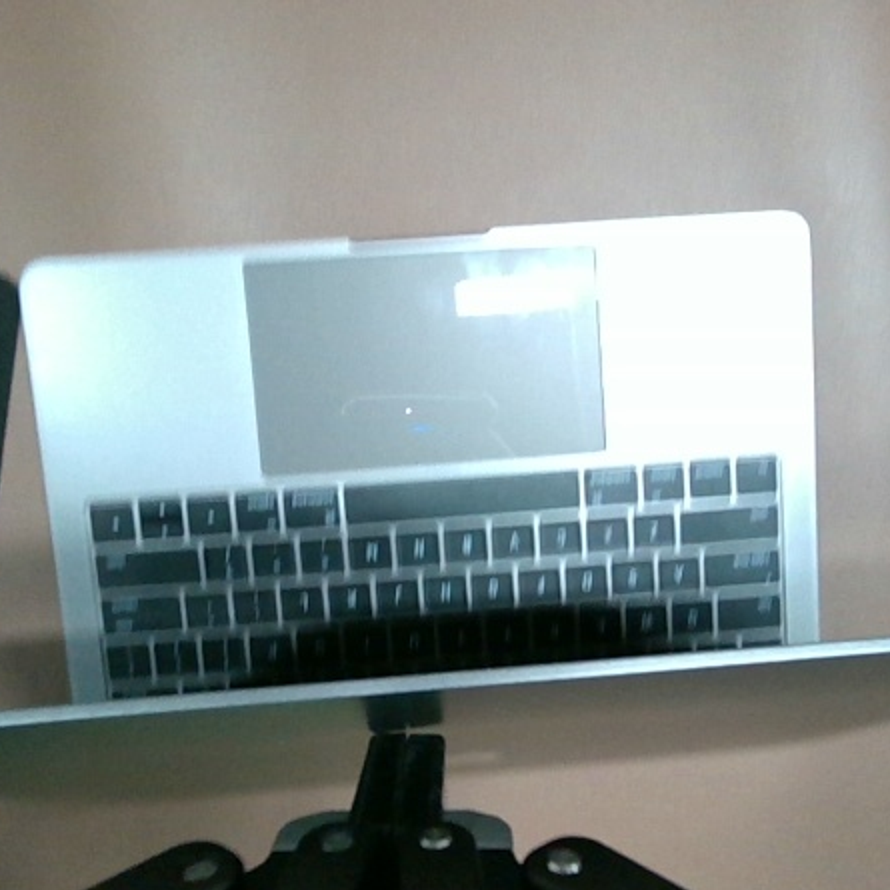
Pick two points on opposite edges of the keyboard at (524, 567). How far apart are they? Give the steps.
True size: about 27.3 cm
Edge pixels: (100, 599), (778, 549)
Apparent size = sqrt((778 - 100)^2 + (599 - 549)^2) = 680 px
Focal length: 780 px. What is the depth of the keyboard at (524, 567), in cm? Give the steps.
Distance from the camera = focal length * true size / apparent size = 780 * 27.3 / 680 = 31.3 cm
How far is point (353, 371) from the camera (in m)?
0.301
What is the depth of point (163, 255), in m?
0.299
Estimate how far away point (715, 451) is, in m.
0.310
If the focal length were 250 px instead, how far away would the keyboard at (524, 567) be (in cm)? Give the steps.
Distance from the camera = focal length * true size / apparent size = 250 * 27.3 / 680 = 10.0 cm
